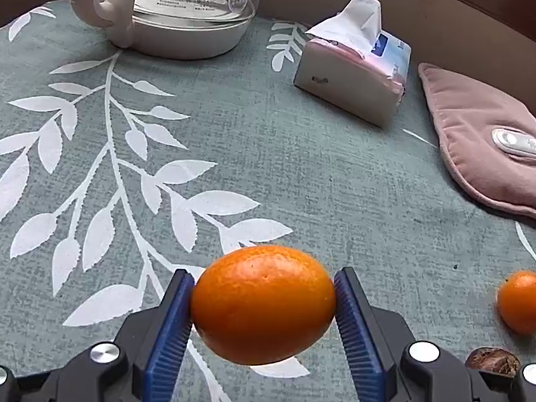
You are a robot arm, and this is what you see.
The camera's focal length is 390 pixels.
What are the camera-frame x, y, z coordinates of the tissue pack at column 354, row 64, in centimetres? The axes are x right, y up, z backward.

7.6, 9.5, -31.0

